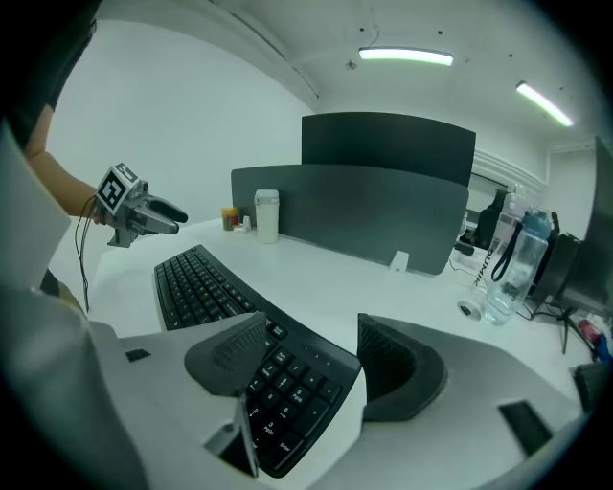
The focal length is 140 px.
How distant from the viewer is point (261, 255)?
41.6 centimetres

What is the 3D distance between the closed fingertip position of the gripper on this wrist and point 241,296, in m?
0.140

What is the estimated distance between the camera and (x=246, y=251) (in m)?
0.434

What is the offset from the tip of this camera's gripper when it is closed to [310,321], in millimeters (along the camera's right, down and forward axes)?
(14, 73, 118)

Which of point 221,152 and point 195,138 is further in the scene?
point 221,152

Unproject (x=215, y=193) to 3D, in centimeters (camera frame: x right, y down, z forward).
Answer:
(-87.3, -49.9, 122.3)

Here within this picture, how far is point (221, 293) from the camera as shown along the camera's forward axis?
8.25 inches

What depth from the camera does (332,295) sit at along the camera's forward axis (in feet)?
0.922

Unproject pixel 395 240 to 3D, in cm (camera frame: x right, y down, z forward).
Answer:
(23.6, -1.3, 35.2)

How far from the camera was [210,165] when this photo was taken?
109.6 cm

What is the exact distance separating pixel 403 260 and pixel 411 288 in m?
0.081

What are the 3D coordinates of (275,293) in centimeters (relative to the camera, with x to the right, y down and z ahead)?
(-6.3, 9.7, 28.0)

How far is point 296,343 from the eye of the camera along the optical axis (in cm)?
14.7

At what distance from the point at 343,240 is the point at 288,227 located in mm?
199

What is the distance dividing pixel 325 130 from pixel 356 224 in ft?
1.232

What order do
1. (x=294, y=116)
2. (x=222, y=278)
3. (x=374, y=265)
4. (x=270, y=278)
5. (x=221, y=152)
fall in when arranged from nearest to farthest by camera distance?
1. (x=222, y=278)
2. (x=270, y=278)
3. (x=374, y=265)
4. (x=221, y=152)
5. (x=294, y=116)

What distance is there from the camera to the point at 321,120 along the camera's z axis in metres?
0.437

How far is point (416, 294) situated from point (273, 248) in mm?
416

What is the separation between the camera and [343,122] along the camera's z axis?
41.1 centimetres

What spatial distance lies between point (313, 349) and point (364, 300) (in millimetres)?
166

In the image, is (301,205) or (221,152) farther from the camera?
(221,152)

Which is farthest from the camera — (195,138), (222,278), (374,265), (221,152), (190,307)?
(221,152)

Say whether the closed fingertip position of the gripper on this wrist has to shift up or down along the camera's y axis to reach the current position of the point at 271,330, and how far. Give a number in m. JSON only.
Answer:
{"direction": "down", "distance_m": 0.051}

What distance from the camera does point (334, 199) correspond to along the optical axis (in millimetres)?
398

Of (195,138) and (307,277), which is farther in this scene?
(195,138)

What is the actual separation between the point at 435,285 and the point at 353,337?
288 mm

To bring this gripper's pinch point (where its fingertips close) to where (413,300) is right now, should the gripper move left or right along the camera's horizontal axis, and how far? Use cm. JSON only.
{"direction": "right", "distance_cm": 23.8}
